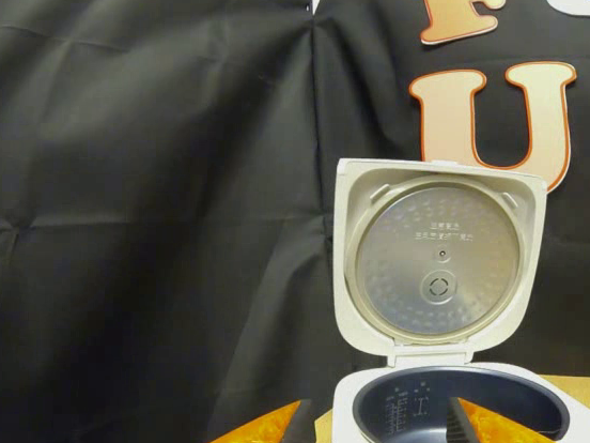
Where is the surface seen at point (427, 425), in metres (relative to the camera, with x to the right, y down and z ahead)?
(0.148, 0.282, 0.325)

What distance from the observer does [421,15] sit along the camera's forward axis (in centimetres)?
65.4

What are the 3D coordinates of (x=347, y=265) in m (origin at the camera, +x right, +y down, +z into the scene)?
(0.054, 0.051, 0.343)

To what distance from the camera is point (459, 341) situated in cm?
34.7

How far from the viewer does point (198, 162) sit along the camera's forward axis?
0.639 m

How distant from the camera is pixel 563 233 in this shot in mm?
433

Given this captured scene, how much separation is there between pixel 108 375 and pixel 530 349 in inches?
30.67

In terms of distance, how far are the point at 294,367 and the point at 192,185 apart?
1.530 ft

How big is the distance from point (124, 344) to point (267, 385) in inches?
12.22

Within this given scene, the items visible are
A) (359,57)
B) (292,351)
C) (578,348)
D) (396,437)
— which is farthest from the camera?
(359,57)

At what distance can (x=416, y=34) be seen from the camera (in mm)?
660

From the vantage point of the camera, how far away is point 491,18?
1.709ft

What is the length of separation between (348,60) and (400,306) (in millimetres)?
780

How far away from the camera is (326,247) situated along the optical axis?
750mm

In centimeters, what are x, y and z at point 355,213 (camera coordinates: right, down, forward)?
(5.9, -0.9, 33.5)

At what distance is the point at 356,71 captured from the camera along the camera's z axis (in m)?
0.814

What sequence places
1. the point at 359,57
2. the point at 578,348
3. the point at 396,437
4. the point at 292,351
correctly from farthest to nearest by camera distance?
the point at 359,57 → the point at 292,351 → the point at 578,348 → the point at 396,437

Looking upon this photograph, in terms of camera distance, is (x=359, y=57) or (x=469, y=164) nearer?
(x=469, y=164)

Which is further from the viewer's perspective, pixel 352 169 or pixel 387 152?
pixel 387 152

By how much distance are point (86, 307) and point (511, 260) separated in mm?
616

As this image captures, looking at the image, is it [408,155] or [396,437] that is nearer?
[396,437]

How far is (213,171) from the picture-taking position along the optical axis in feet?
2.172

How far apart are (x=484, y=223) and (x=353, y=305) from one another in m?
0.176
